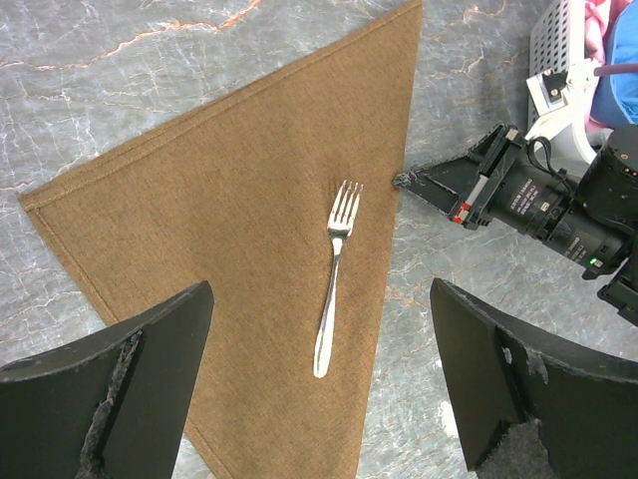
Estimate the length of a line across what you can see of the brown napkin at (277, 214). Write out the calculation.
True span ≈ 32.7 cm
Edges: (220, 100), (367, 395)
Apparent span = √((367 - 220)² + (395 - 100)²) = 330 px
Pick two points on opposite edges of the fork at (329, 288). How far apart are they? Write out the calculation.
True span ≈ 19.2 cm
Edges: (314, 368), (349, 182)
Apparent span = √((349 - 314)² + (368 - 182)²) = 189 px
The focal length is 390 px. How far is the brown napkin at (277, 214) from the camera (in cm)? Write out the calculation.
Depth = focal length · true span / apparent span = 390 · 32.7 / 330 = 38.6 cm
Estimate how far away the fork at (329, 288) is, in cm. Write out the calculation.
Depth = focal length · true span / apparent span = 390 · 19.2 / 189 = 39.6 cm
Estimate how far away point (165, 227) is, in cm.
35.1
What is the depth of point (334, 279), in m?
0.392
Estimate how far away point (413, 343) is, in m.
0.418
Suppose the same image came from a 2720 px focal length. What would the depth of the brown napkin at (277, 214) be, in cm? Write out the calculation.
Depth = focal length · true span / apparent span = 2720 · 32.7 / 330 = 269.5 cm
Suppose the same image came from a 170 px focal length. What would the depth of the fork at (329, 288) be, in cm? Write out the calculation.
Depth = focal length · true span / apparent span = 170 · 19.2 / 189 = 17.3 cm
